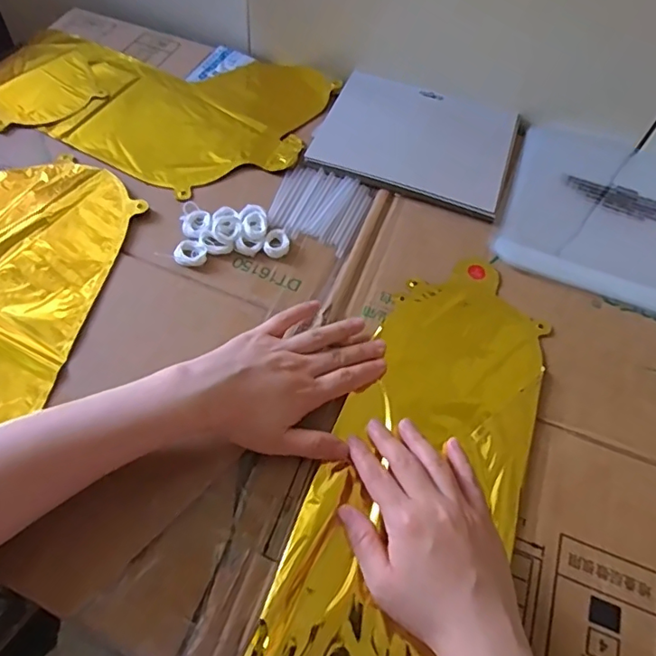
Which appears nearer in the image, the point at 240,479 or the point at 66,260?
the point at 240,479

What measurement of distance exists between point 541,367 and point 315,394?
0.606 feet

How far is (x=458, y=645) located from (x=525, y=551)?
93mm

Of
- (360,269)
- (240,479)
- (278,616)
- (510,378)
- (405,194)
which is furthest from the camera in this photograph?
(405,194)

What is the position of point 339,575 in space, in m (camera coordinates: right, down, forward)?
(0.005, 0.157, 0.361)

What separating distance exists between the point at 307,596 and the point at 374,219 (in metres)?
0.325

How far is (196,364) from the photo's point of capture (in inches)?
14.55

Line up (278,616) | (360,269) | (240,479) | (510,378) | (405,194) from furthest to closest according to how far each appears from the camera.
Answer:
(405,194) > (360,269) > (510,378) > (240,479) > (278,616)

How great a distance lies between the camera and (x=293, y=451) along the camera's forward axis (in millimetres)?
382

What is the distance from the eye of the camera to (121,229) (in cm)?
47.6

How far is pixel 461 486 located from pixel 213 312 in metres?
0.232

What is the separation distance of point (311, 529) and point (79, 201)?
356 mm

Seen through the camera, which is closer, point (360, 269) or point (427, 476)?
point (427, 476)

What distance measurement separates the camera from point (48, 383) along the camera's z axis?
1.330ft

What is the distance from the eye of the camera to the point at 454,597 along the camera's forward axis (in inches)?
12.90

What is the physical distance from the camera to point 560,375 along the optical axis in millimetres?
451

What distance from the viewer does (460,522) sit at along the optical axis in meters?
0.352

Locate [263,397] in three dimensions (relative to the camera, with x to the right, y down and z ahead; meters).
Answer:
(-0.046, 0.046, 0.377)

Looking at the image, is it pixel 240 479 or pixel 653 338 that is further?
pixel 653 338

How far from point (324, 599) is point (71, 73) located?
1.928 feet

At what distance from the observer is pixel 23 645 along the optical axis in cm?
69.9

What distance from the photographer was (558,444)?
421mm

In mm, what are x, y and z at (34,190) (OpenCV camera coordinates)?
(-282, -133, 491)
